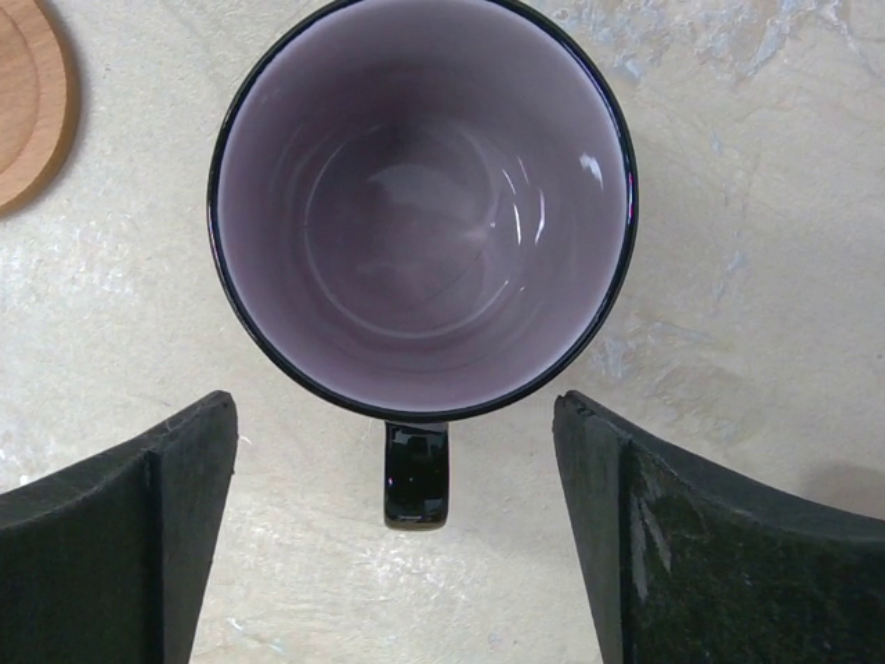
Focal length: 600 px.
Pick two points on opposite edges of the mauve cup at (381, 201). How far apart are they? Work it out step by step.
True size ≈ 8.8 cm
Opposite edges: (241, 88), (574, 357)
Size in pixels = √((574 − 241)² + (357 − 88)²) = 428 px
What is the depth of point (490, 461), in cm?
22.8
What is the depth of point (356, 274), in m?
0.210
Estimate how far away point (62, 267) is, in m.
0.212
